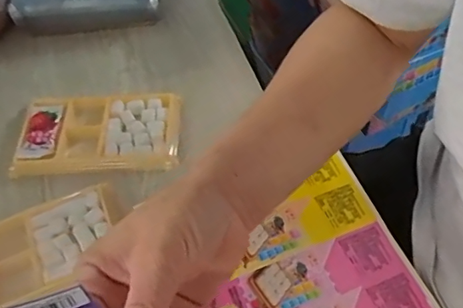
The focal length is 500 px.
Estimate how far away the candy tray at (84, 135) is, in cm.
42.3
